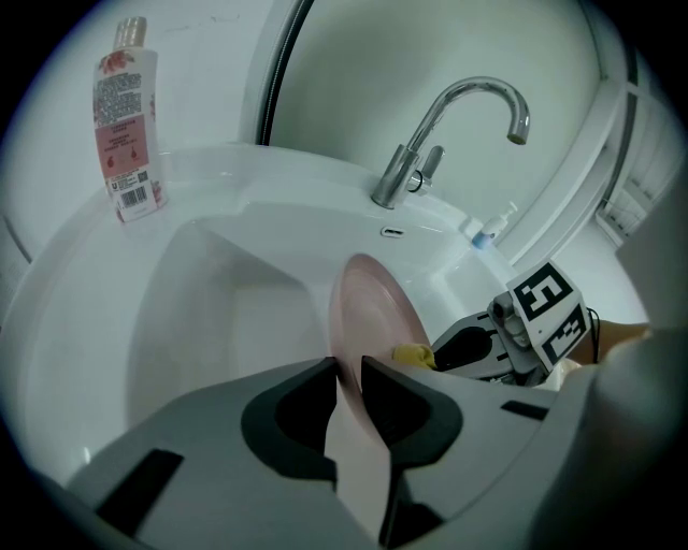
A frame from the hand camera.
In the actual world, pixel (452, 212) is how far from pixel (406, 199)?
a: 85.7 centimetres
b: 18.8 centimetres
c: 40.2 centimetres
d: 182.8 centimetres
b
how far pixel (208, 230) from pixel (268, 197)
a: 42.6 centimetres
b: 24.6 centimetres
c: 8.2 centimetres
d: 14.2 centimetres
c
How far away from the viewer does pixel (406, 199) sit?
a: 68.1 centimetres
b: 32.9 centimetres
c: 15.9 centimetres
b
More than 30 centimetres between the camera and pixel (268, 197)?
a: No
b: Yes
a
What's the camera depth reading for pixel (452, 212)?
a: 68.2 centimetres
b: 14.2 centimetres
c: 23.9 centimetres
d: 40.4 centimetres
d
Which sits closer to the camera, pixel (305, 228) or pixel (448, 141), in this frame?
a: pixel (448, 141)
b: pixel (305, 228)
b
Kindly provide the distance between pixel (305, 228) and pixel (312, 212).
2.3 centimetres
